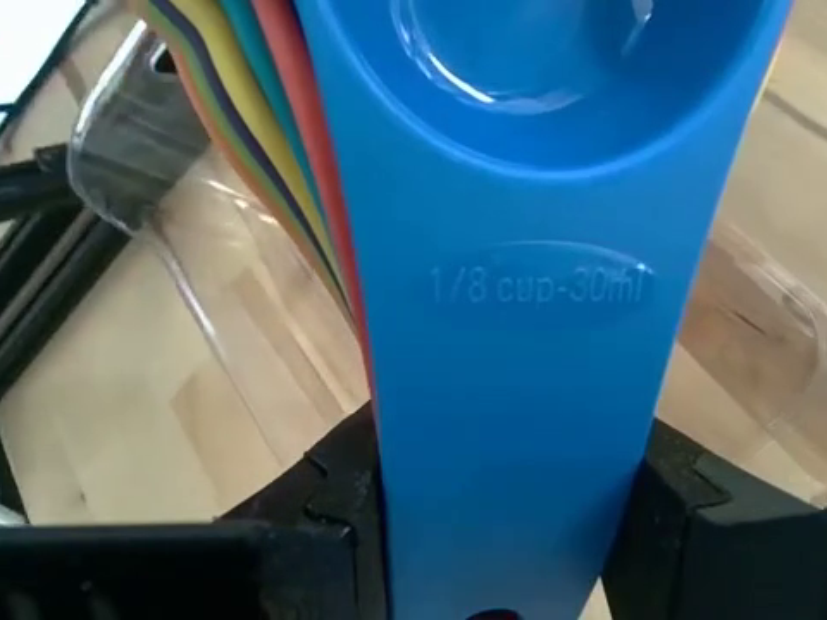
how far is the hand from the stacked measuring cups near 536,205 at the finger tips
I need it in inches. 2.3 in
